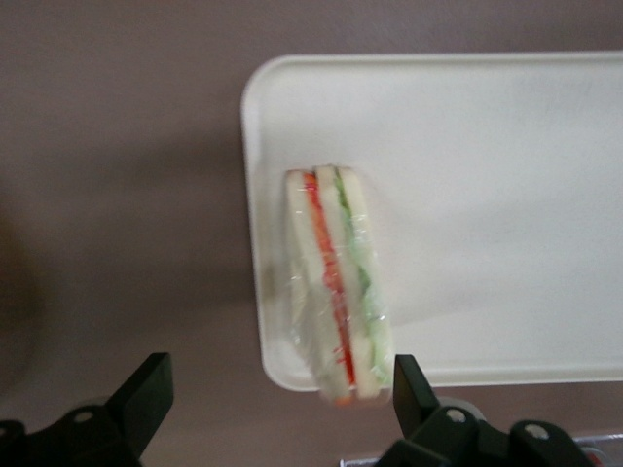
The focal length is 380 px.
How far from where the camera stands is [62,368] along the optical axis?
33.1 centimetres

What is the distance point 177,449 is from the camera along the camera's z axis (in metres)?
0.372

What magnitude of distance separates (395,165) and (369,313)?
0.110 m

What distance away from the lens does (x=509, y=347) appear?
332 mm

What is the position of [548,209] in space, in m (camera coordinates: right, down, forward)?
(0.178, -0.022, 0.285)

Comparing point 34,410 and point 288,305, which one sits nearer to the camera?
point 288,305

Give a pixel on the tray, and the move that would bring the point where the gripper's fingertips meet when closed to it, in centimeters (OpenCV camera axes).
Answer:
[487, 145], offset (13.5, -11.8, 10.2)

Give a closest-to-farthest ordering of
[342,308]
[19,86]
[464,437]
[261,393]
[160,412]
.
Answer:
[464,437] < [160,412] < [342,308] < [19,86] < [261,393]

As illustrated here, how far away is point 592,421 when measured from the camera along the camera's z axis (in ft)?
1.210

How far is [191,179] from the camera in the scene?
271 millimetres

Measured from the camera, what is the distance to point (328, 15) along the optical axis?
0.767 ft

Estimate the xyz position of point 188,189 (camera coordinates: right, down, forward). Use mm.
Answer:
(-91, -36, 273)

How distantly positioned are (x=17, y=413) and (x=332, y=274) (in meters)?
0.340

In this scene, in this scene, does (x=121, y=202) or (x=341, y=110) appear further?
(x=121, y=202)

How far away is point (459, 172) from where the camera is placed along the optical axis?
27.3cm

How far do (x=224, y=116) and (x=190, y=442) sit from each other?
1.020 ft

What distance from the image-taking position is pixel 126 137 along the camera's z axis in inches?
10.18

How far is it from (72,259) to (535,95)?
35.9 centimetres

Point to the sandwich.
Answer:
(339, 288)
